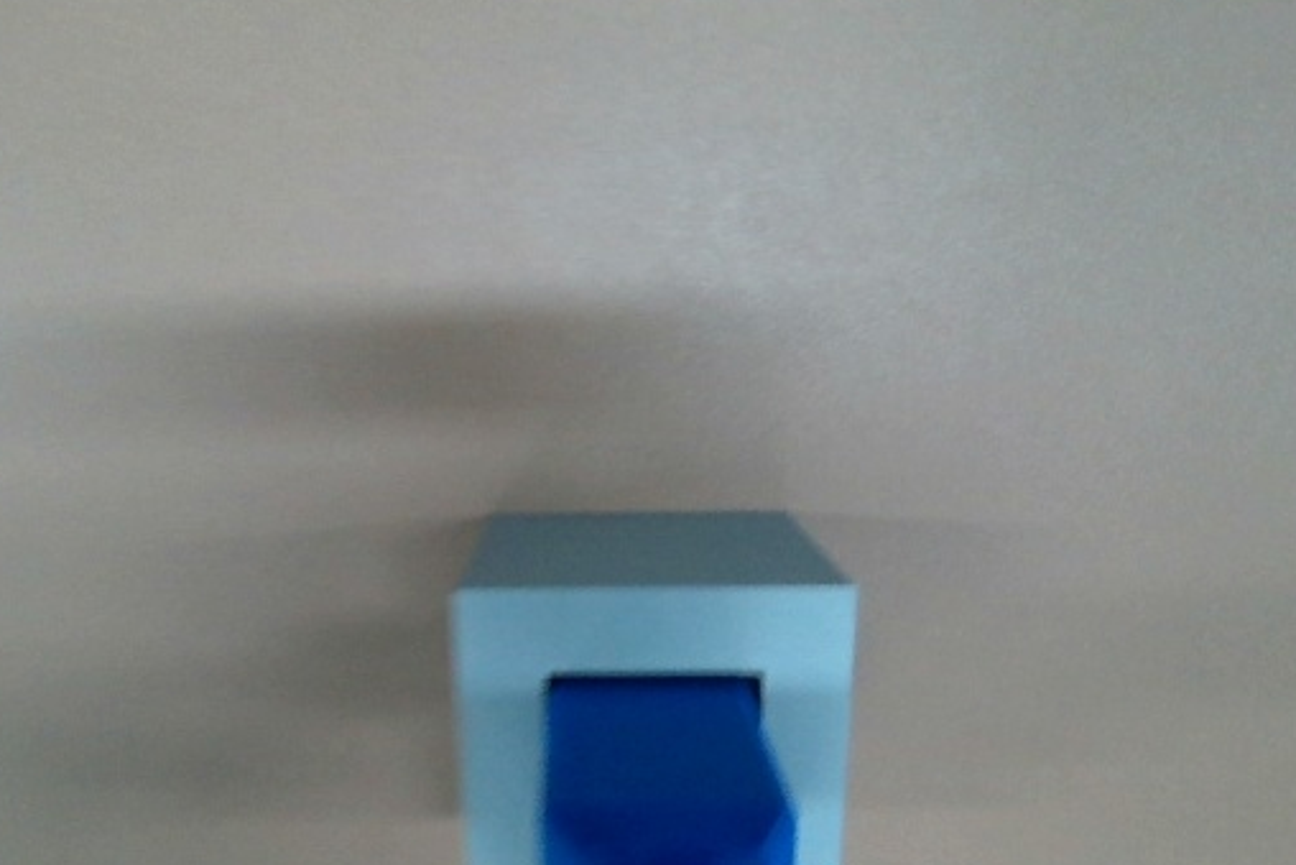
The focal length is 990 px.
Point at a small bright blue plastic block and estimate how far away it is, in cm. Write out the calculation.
Location: (667, 812)
Opposite edges: (544, 858), (792, 858)
Apparent span = 792 - 544 = 248 px
Actual span ≈ 4.3 cm
Distance = focal length · actual span / apparent span = 990 · 4.3 / 248 = 17.2 cm
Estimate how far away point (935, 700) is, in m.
0.309
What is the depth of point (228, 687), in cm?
30.7
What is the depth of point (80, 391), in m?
0.285
